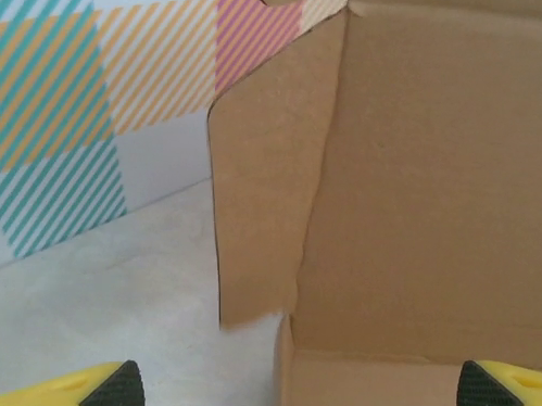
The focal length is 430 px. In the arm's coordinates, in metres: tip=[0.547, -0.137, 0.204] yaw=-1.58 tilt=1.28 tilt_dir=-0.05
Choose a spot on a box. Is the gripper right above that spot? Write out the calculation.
Box: at (430, 170)
Spot straight below the gripper: below the picture
Error right in the picture ≈ 0.053 m
Error up in the picture ≈ 0.094 m
Picture right, in the arm's axes = (cos(yaw), sin(yaw)) = (cos(-1.58), sin(-1.58)) = (-0.009, -1.000)
Picture up, in the arm's axes = (-sin(yaw), cos(yaw)) = (1.000, -0.009)
Move = error right × picture right + error up × picture up = 0.053 × (-0.009, -1.000) + 0.094 × (1.000, -0.009) = (0.094, -0.054) m
New position = tip + move = (0.547, -0.137) + (0.094, -0.054) = (0.641, -0.191) m
Length of the move = √(0.094² + (-0.054)²) = 0.108 m
Lined up (within 0.02 m)? 0.108 ≥ 0.02, so no
